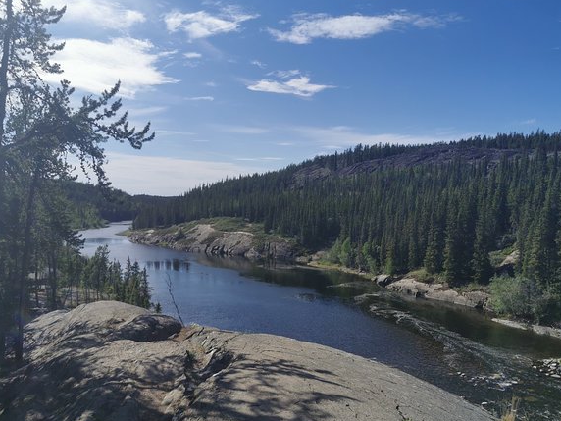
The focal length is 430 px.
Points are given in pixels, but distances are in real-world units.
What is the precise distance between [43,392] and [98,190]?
925cm

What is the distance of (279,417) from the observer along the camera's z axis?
1183 cm

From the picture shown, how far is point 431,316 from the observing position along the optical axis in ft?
240

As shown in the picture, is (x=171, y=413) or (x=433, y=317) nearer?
(x=171, y=413)

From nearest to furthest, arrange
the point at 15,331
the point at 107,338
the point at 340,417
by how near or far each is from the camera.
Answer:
the point at 340,417 < the point at 107,338 < the point at 15,331

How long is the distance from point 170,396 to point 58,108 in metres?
13.5

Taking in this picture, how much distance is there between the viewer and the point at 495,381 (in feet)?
138

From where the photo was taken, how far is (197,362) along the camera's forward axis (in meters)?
17.8

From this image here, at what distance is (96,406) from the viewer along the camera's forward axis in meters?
13.8

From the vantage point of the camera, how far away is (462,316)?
74690 millimetres

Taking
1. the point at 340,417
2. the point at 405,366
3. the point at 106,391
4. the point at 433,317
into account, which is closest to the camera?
the point at 340,417

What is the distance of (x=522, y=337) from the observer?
61.7m

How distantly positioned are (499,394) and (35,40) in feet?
143

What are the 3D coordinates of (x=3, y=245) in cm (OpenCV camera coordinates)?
(-2230, 285, 3500)

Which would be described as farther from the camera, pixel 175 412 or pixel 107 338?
pixel 107 338

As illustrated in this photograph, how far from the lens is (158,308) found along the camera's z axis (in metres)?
59.1

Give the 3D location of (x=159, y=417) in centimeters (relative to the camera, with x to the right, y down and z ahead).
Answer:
(-379, 649, 1350)

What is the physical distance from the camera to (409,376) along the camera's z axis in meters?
20.2

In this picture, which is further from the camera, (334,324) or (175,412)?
(334,324)

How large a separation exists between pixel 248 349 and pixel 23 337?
2133cm

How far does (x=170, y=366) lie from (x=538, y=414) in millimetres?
31276

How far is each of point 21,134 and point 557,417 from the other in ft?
136

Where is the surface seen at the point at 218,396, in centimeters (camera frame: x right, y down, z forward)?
(-190, 570, 1312)
